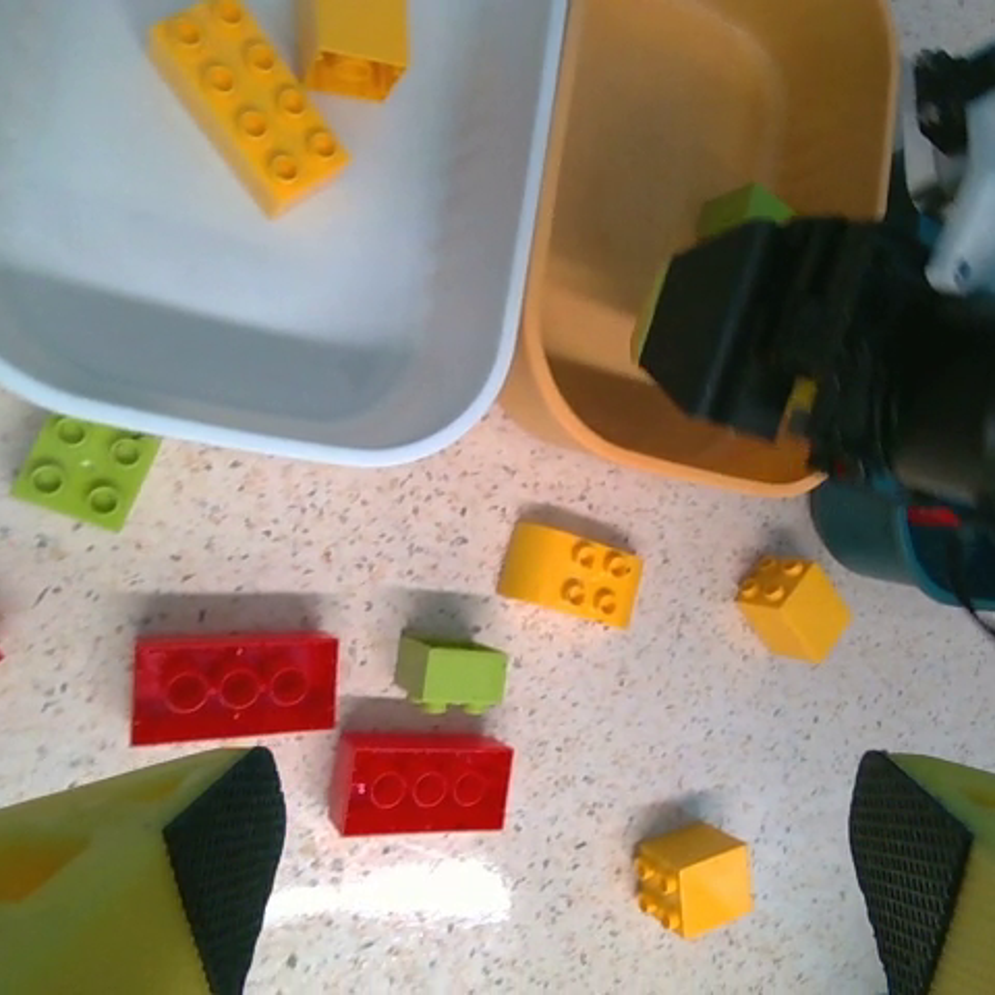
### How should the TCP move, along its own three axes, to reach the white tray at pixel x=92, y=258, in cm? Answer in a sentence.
In the end effector's own frame, reaching the white tray at pixel x=92, y=258 takes a move of 15.5 cm to the left, 2.4 cm up and 19.5 cm forward.

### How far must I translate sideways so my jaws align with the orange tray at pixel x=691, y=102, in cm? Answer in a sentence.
The left/right displacement of the orange tray at pixel x=691, y=102 relative to the tool tip is 5.6 cm to the right.

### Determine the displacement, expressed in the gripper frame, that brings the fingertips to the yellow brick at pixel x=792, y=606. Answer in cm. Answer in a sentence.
It's 10.4 cm to the right, 14.1 cm down and 24.2 cm forward.

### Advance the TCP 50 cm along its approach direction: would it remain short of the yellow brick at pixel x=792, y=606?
No

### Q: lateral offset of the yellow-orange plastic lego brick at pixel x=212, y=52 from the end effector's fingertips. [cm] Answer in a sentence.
The off-center distance of the yellow-orange plastic lego brick at pixel x=212, y=52 from the gripper centerline is 11.6 cm to the left.

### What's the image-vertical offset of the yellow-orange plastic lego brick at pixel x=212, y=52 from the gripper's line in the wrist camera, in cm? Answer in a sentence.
In the wrist camera image, the vertical offset of the yellow-orange plastic lego brick at pixel x=212, y=52 from the gripper's pointing line is 8.3 cm up.

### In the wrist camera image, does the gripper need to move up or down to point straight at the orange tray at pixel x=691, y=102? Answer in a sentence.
To point straight at the orange tray at pixel x=691, y=102, the robot's hand shifts in its camera picture up.

